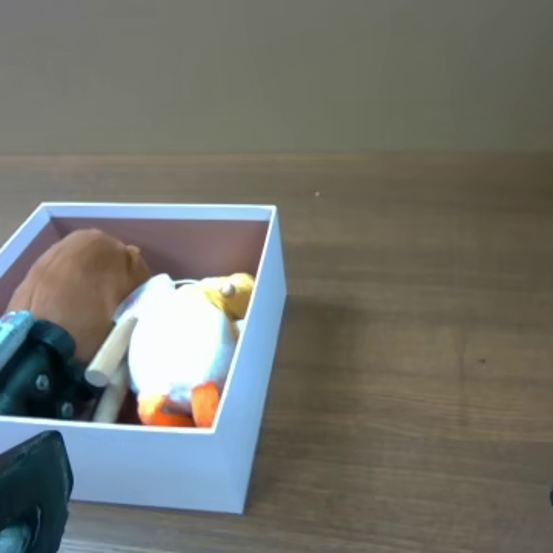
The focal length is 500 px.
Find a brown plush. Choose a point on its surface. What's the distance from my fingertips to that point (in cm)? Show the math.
Where the fingertips would meet: at (320, 457), depth ≈ 9.5 cm
Brown plush: at (88, 271), depth ≈ 34.0 cm
Ahead = object depth - fingertip depth = 34.0 - 9.5 = 24.5 cm
Right of the fingertips ≈ -15.9 cm
Down from the fingertips ≈ -3.7 cm
Total distance = √(ahead² + right² + down²) = √(24.5² + (-15.9)² + (-3.7)²) = 29.4 cm
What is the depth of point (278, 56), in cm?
55.8
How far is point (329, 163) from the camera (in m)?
0.603
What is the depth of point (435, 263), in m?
0.457
